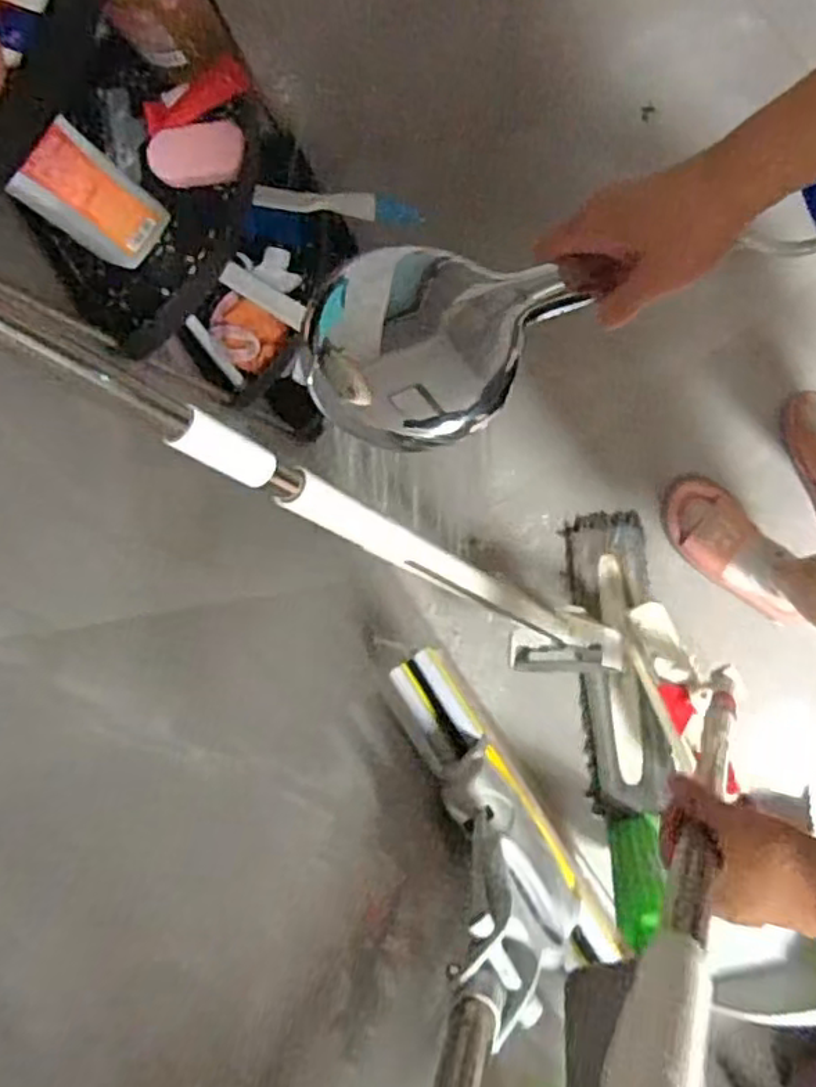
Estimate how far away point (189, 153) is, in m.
0.71
